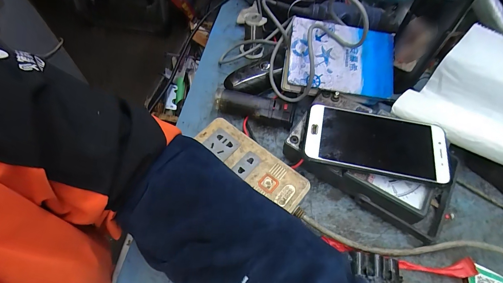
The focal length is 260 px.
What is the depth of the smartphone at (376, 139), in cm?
29.6
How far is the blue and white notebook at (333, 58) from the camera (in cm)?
35.4
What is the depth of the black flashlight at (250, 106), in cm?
37.2
